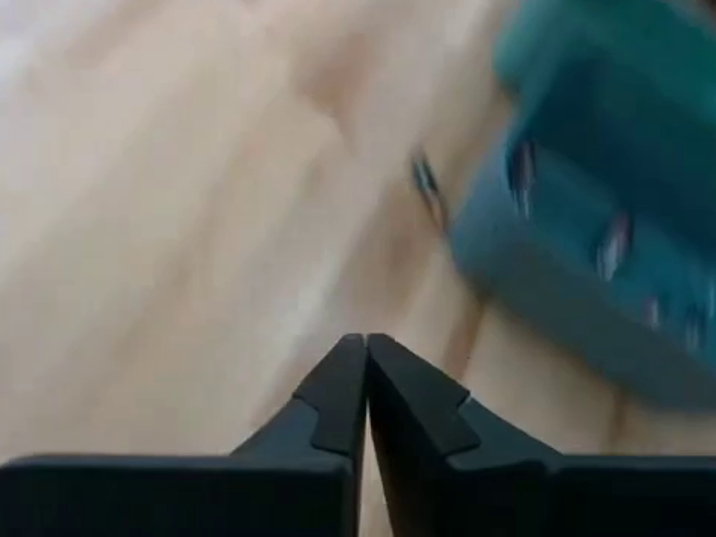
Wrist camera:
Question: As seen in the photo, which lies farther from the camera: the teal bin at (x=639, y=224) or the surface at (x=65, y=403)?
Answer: The teal bin at (x=639, y=224).

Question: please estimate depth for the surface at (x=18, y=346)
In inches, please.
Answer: 8.0 inches.

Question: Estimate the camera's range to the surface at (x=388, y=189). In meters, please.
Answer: 0.297 meters.

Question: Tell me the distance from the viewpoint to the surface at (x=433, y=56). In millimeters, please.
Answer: 354 millimeters.

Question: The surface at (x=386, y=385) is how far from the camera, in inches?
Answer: 3.3 inches.

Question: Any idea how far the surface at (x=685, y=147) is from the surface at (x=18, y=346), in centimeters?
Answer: 36.9 centimeters.

